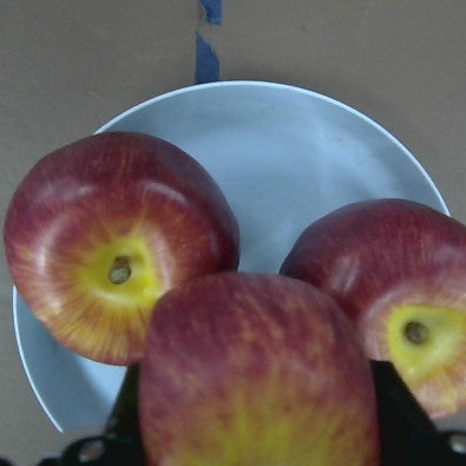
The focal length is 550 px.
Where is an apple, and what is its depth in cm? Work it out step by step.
Location: (117, 218)
Opposite edges: (33, 313), (195, 159)
Apparent size = √((195 − 33)² + (313 − 159)²) = 224 px
Actual size ≈ 7.1 cm
Depth = focal length × actual size / apparent size = 550 × 7.1 / 224 = 17.4 cm
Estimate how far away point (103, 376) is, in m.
0.242
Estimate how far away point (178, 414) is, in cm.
11.3
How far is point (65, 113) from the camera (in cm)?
23.1
